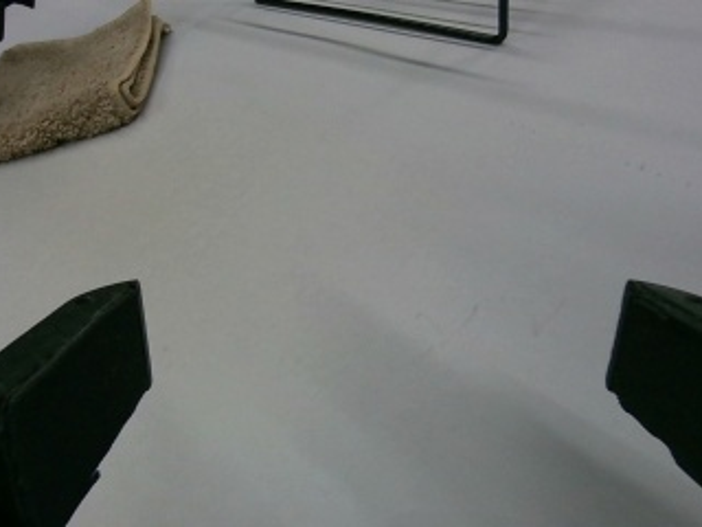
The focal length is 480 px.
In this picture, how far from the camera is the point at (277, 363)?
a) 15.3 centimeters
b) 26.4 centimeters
a)

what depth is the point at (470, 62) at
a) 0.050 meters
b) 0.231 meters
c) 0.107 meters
b)

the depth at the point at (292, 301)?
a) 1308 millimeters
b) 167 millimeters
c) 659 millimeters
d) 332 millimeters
b)

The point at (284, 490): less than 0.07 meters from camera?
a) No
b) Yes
a)

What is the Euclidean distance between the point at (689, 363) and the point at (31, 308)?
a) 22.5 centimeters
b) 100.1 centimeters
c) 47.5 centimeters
a)

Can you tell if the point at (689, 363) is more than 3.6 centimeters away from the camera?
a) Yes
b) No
a)

